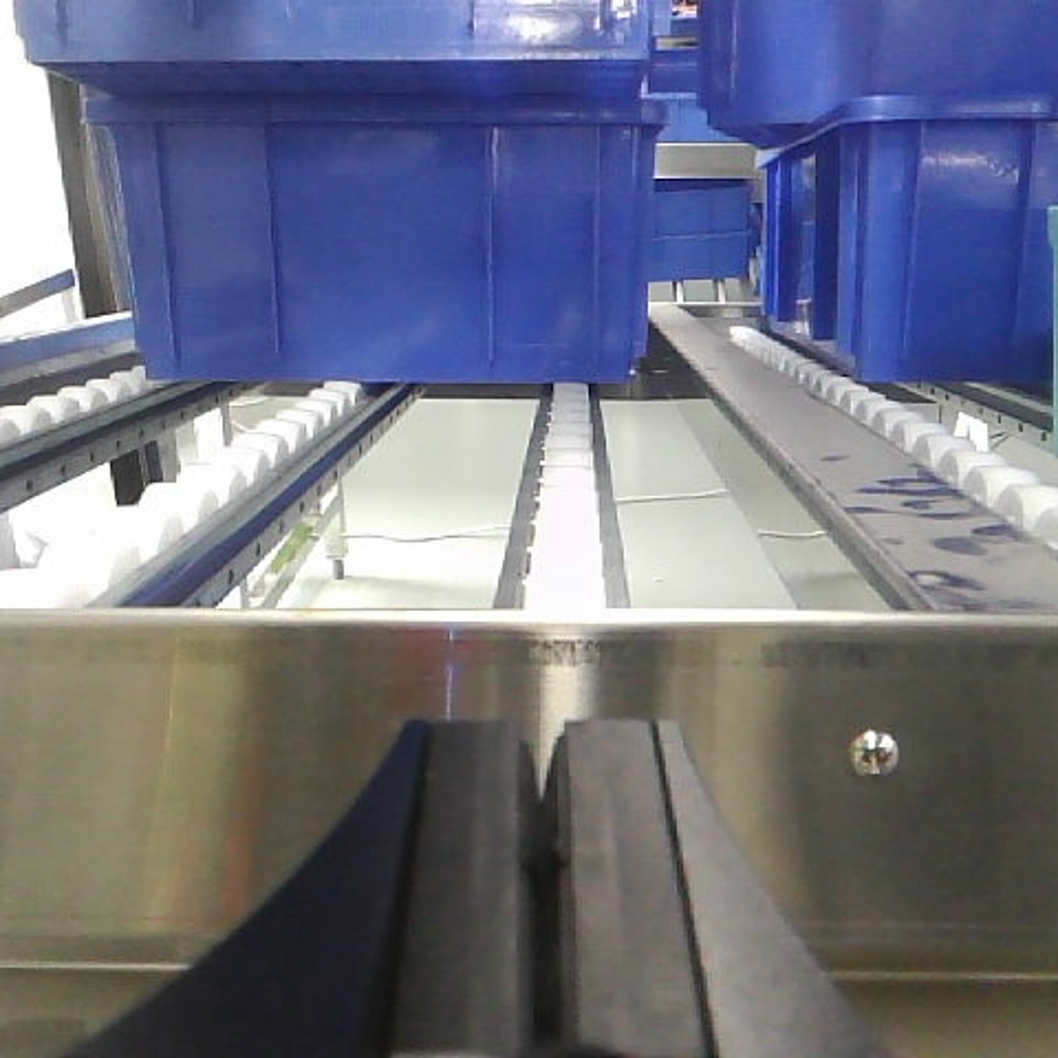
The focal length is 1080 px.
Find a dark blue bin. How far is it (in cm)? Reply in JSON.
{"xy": [907, 208], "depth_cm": 65.0}
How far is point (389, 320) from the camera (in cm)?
69.4
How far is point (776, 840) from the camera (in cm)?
21.2
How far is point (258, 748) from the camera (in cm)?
21.2
